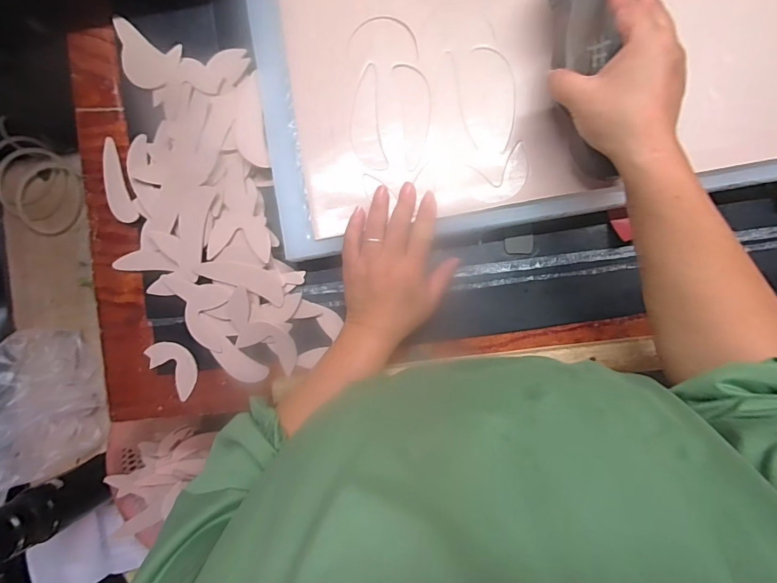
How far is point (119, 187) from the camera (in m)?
0.460
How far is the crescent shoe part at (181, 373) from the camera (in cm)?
45.8
